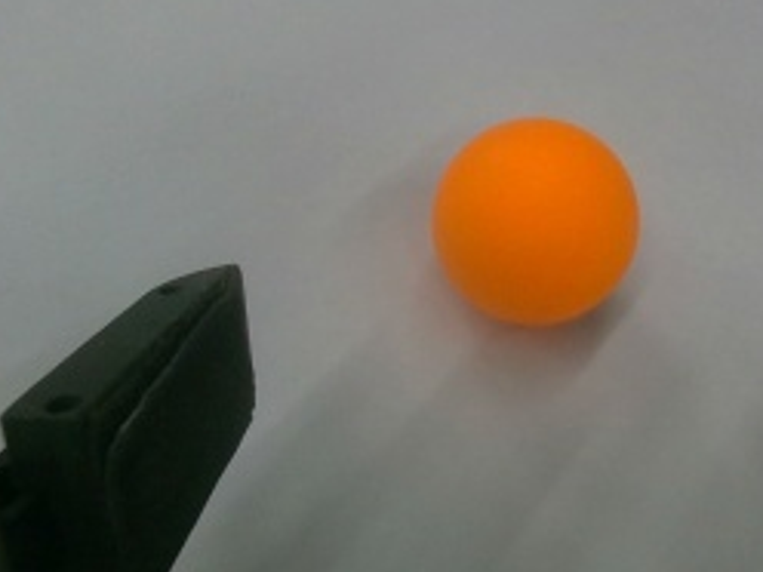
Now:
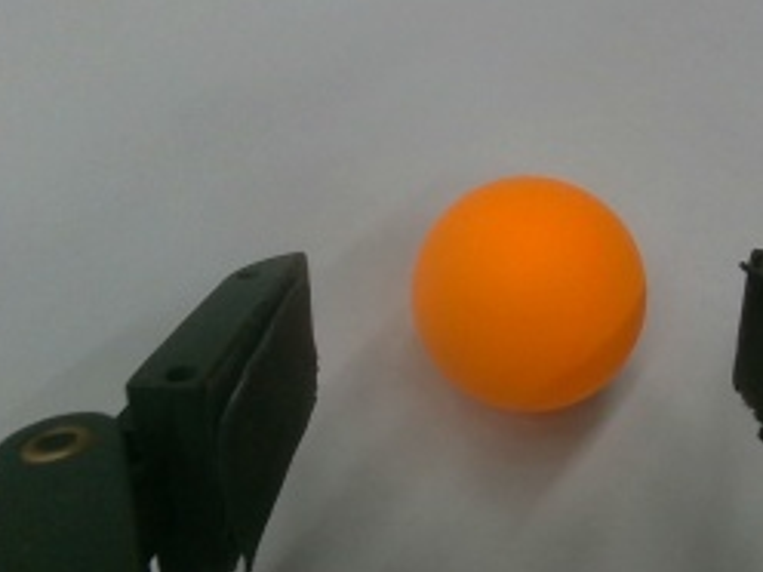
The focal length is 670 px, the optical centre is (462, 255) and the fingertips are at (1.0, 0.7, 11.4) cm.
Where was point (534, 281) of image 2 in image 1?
[540, 207]
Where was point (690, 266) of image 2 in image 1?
[681, 217]
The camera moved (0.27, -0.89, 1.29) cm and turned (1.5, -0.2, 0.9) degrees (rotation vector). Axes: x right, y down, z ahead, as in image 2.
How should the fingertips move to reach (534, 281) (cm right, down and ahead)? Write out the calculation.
In image 1: (540, 207)
Lens distortion: small
With the camera's turn undone = (540, 207) rotated by (-1.5, 0.2, -0.9) degrees = (542, 223)
Disparity in y = 223 - 281 = -58 px
Pixels from centre = 223 - 255 = -32 px
Depth = (focal length · move down - pixels from centre · move ahead) / disparity = (670 · (-0.89) - (-32) · 1.29) / (-58) = (-596.3 - (-41.28)) / (-58) = -555.02 / (-58) = 9.6 cm
Right of the camera = (x - centre x) · depth / focal length = (534 - 462) · 9.6 / 670 = 1.0 cm
Down from the camera = (y - centre y) · depth / focal length = (281 - 255) · 9.6 / 670 = 0.4 cm
Offset = (right, down, depth) - fingertips = (1.0, 0.4, 9.6) - (1.0, 0.7, 11.4) = (0.0, -0.3, -1.8) cm
Would the fingertips close on that exact spot? yes
